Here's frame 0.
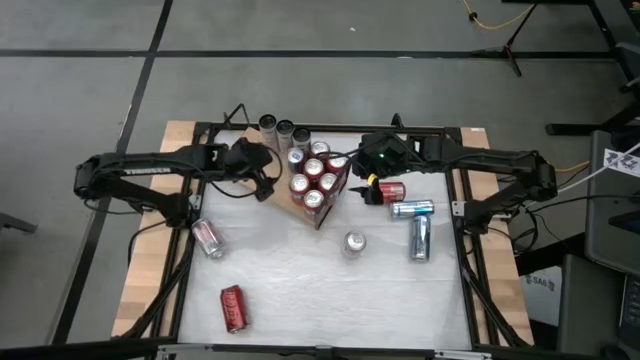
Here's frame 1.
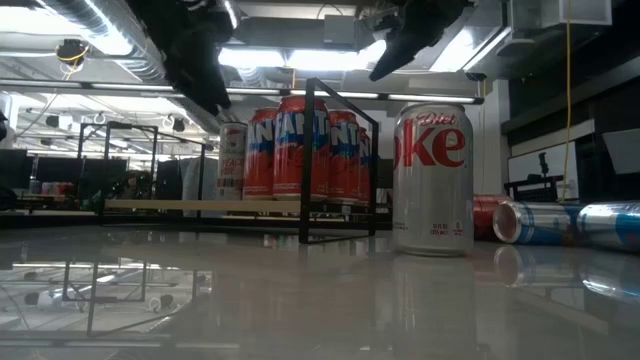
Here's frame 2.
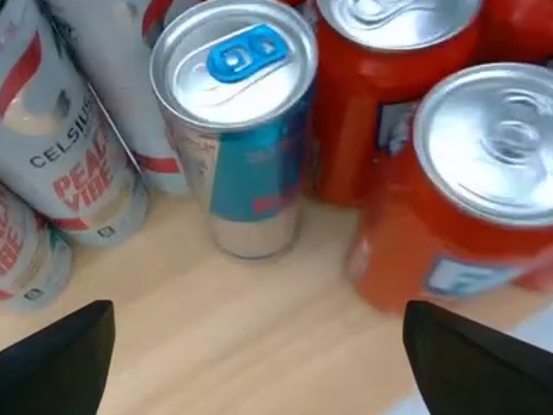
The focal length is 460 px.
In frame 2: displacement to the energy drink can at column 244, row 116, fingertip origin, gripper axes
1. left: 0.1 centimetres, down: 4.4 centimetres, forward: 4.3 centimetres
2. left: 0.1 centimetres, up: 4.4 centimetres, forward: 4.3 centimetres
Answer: 2
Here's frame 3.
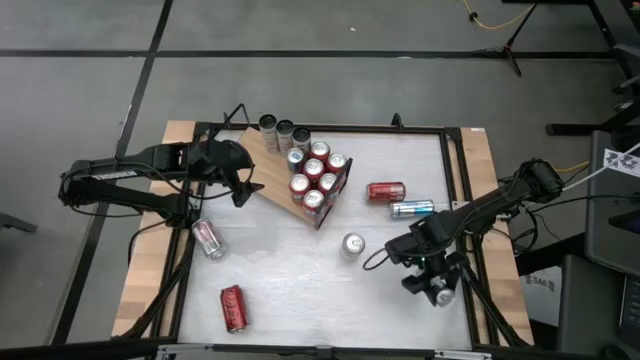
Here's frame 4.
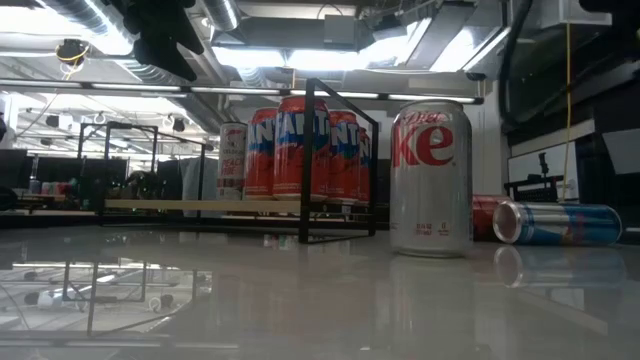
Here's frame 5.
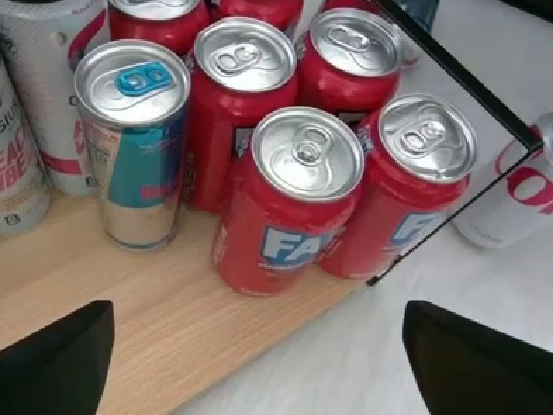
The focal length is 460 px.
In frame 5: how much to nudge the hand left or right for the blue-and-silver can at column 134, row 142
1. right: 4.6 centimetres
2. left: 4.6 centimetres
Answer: 2
